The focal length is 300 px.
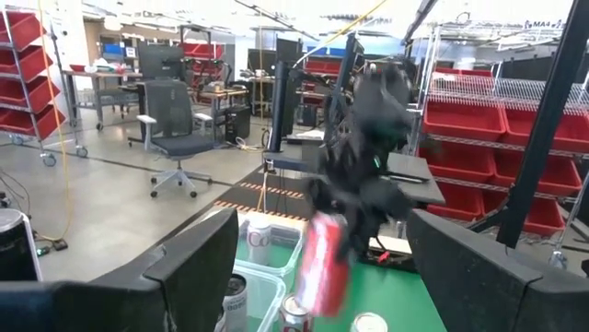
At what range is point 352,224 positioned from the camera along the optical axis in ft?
1.13

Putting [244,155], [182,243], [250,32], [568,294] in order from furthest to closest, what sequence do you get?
[250,32] → [244,155] → [182,243] → [568,294]

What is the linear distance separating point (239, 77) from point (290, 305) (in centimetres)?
558.7

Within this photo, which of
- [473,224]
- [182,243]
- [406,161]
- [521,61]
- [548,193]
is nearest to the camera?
[182,243]

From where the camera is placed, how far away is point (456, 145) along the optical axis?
2.50 metres

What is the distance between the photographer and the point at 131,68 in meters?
5.24

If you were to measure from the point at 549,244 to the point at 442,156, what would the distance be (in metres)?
1.24

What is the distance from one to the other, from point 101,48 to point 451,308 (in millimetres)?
6434

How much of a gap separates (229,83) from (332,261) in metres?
5.66

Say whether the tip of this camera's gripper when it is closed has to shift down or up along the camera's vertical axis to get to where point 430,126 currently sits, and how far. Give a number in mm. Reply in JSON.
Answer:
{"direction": "up", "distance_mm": 359}

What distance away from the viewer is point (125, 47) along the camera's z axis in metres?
5.17

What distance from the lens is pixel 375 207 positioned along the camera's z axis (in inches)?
12.94

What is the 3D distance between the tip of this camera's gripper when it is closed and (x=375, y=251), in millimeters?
856

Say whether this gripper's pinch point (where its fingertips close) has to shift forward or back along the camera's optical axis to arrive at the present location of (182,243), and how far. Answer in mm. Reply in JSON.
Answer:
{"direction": "back", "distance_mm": 34}

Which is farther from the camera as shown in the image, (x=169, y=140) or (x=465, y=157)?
(x=169, y=140)

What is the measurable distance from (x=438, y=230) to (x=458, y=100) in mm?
2745

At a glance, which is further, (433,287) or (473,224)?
(473,224)

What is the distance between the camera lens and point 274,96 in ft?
4.28

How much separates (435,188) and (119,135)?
5234 millimetres

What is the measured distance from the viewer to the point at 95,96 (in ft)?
16.93

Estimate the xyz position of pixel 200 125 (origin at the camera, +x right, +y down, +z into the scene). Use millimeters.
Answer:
(-1229, -544, 3775)

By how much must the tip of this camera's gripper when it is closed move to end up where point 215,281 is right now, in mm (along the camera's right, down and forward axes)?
(-33, 13, -26)

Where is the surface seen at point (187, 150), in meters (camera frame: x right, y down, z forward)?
(-1.129, -0.186, 3.062)

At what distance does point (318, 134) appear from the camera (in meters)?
1.70

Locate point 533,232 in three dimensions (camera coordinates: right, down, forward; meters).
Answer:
(2.005, 0.542, 2.503)

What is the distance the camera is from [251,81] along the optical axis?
18.538ft

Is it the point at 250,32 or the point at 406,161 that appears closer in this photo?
the point at 406,161
